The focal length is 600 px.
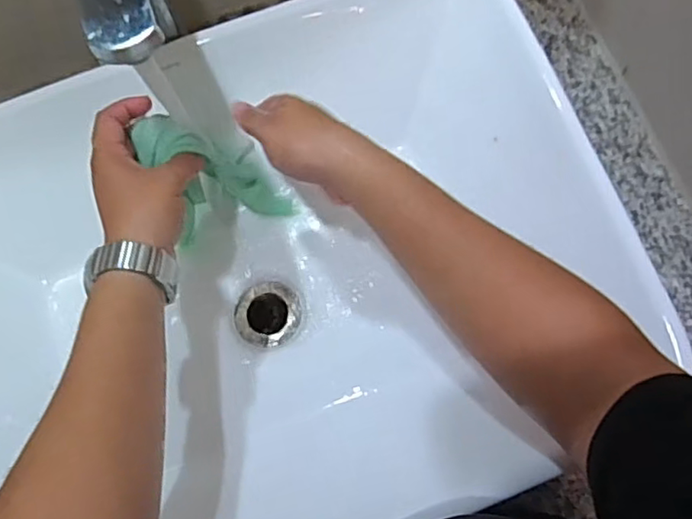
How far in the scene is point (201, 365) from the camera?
0.529 meters

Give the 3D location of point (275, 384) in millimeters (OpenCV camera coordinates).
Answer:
(-60, 111, 519)

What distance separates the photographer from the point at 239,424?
50.7cm

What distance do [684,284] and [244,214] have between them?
0.417 m

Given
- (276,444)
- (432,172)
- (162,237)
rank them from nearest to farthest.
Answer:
(162,237) < (276,444) < (432,172)

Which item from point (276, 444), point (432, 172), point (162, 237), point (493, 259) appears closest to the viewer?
point (493, 259)

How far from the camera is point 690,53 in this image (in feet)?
1.675

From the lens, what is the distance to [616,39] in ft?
1.984

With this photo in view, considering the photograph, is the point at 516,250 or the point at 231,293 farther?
the point at 231,293

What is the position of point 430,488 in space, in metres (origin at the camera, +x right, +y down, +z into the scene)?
(0.062, 0.166, 0.412)

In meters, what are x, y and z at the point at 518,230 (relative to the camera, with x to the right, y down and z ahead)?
(0.146, -0.023, 0.499)

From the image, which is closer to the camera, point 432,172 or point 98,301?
point 98,301

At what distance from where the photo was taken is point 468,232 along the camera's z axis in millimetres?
365

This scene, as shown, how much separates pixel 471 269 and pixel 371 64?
0.266 metres

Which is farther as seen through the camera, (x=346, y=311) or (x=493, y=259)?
(x=346, y=311)

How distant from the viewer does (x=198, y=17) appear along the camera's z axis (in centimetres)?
64.2

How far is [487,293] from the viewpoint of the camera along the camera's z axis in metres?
0.347

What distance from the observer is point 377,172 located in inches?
15.02

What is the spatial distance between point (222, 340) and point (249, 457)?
109mm

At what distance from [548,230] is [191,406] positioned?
336mm

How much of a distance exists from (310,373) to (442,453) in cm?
14.2

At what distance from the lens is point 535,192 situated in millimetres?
489

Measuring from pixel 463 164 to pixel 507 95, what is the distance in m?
0.066
